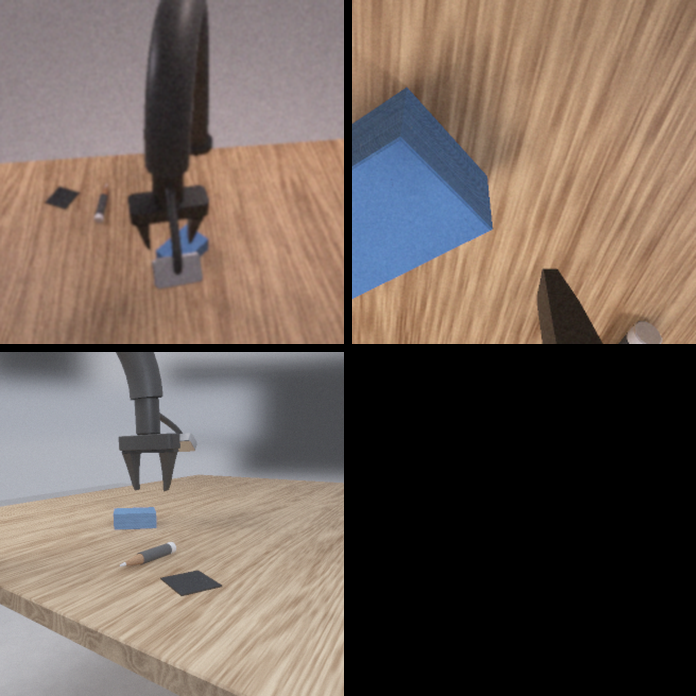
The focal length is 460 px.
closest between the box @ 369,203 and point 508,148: box @ 369,203
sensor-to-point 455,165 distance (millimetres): 185
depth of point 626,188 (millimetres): 231
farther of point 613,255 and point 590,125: point 613,255
